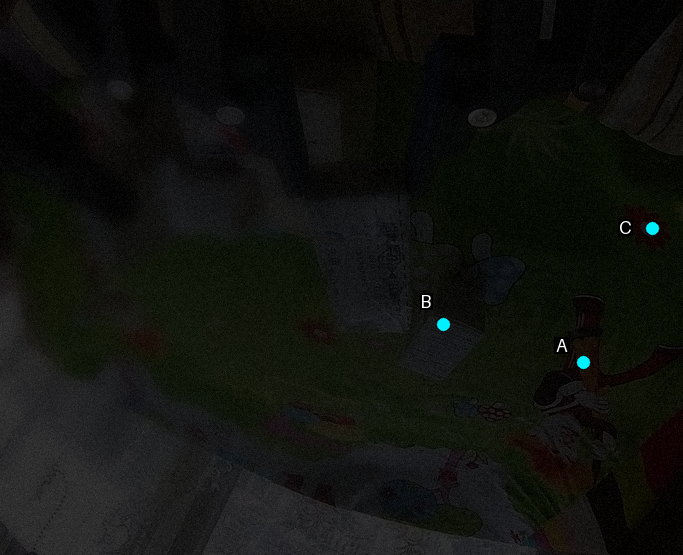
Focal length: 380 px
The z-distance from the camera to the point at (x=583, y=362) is 10.5 inches.
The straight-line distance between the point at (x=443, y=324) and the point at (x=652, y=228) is 6.0 inches.
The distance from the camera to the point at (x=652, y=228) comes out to 6.7 inches.
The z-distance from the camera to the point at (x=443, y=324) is 9.5 inches.
